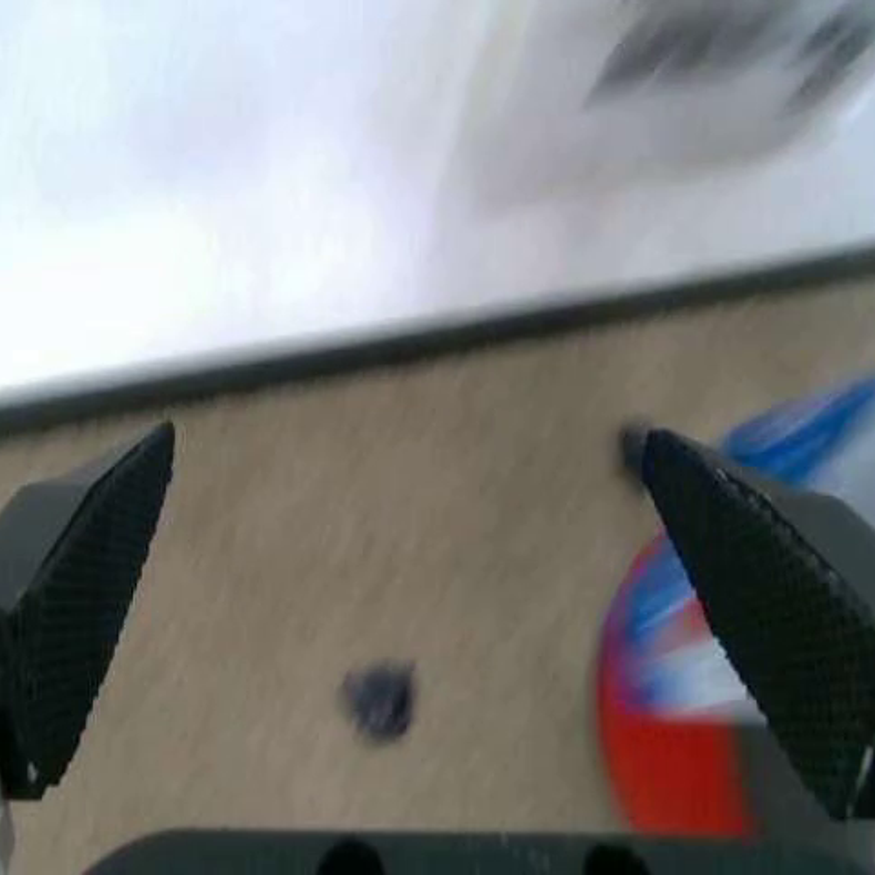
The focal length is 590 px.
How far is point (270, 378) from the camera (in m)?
0.56
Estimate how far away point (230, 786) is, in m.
0.46
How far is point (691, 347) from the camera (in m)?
0.66
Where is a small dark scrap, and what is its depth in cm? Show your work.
Position in the image: (381, 691)
Edges: (349, 705), (413, 700)
Apparent size = √((413 - 349)² + (705 - 700)²) = 64 px
Physical size ≈ 5.4 cm
Distance = focal length × physical size / apparent size = 590 × 5.4 / 64 = 49.8 cm
